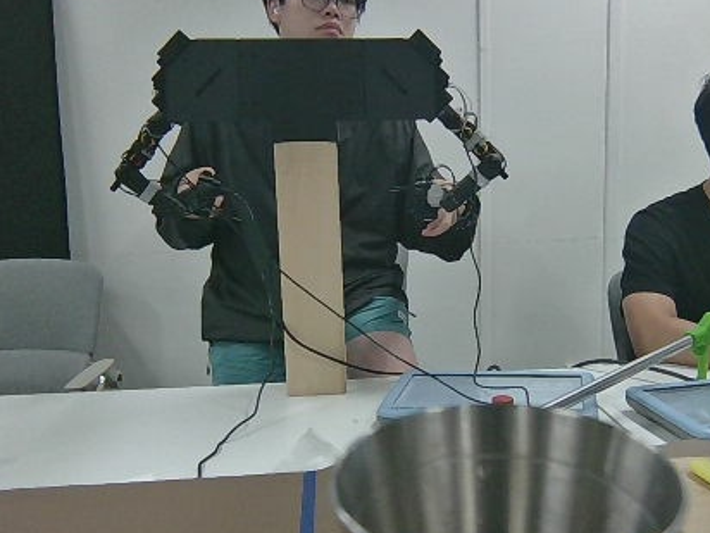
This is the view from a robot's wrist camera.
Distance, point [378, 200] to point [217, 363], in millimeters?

462mm

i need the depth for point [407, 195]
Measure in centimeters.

162.7cm

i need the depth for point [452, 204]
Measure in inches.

52.7in

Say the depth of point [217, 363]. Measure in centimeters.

164.9cm

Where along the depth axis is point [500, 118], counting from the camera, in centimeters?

254.2cm

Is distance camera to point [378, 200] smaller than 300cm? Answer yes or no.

yes

